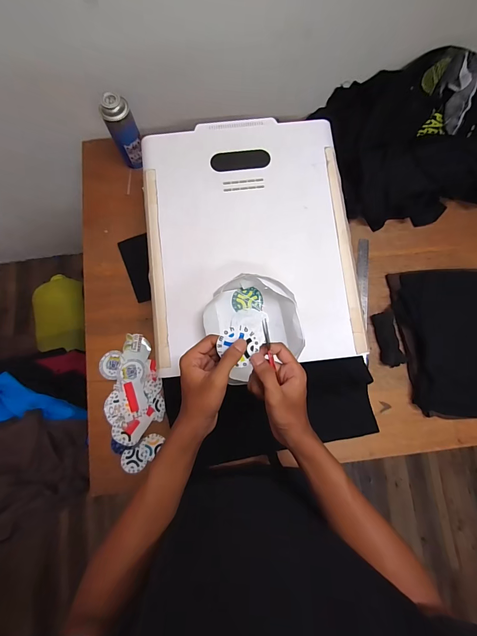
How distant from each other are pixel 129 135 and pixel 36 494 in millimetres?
875

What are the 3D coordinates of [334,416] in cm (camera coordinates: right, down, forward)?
(21.5, 22.1, 68.9)

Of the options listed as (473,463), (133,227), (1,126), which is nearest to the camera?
(133,227)

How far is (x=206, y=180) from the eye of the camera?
24.60 inches

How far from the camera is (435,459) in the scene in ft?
4.626

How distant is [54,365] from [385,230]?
0.974 metres

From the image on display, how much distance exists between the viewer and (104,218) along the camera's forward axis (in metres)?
0.778

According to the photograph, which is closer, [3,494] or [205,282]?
[205,282]

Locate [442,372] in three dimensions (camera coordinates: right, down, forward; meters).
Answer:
(0.501, 0.133, 0.753)

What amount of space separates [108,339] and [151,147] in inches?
17.26

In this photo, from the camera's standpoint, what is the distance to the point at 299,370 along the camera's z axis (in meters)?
0.414

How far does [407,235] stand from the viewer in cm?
79.1

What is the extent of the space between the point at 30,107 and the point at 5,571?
6.436 feet

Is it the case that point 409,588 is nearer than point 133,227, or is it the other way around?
point 409,588

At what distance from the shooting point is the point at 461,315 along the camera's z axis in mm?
766

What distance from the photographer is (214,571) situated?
14.59 inches

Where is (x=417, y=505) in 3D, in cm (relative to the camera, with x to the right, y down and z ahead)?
(81.5, 85.5, 139.9)

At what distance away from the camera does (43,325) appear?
54.59 inches

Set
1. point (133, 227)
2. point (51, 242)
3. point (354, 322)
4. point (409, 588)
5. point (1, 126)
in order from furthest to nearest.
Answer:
point (51, 242) > point (1, 126) > point (133, 227) > point (354, 322) > point (409, 588)

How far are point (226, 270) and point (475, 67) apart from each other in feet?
2.393

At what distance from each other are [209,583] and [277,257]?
1.694ft

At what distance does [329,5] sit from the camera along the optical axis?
0.724 metres

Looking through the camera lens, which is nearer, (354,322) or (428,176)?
(354,322)
